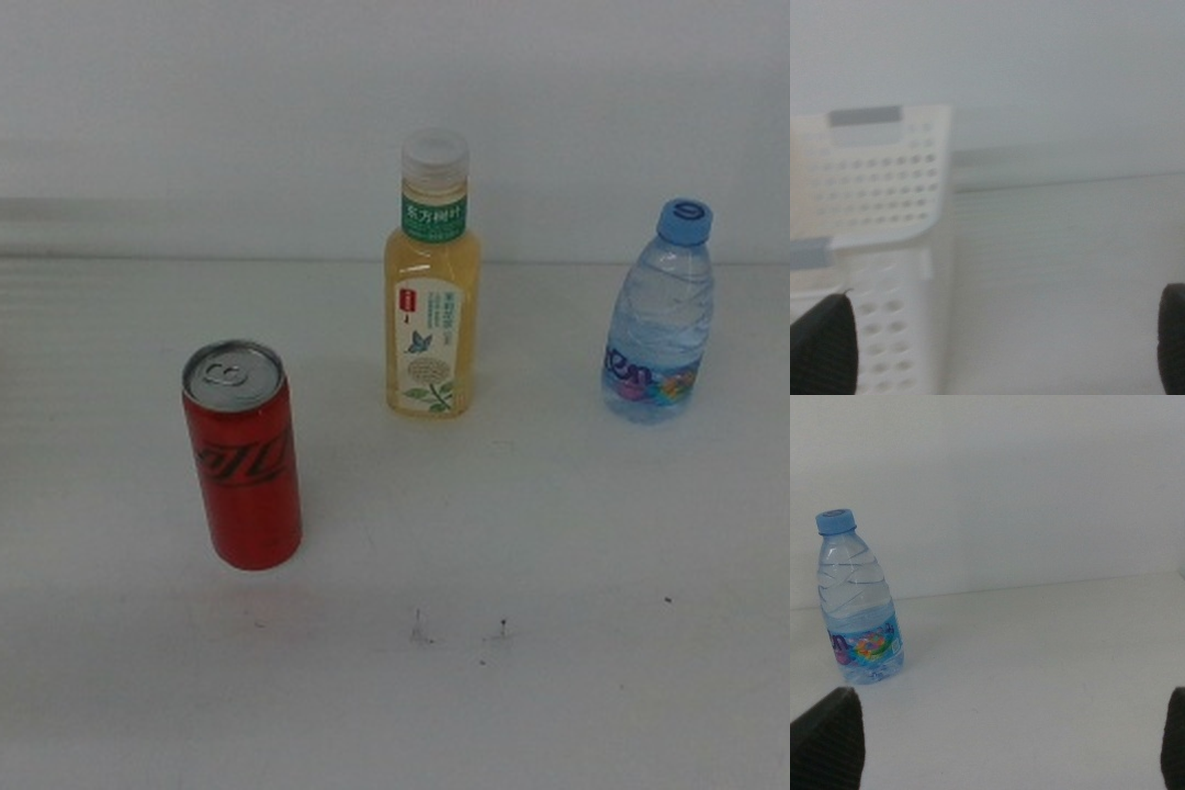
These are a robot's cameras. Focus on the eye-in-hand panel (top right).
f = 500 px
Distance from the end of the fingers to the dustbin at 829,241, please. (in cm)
16.0cm.
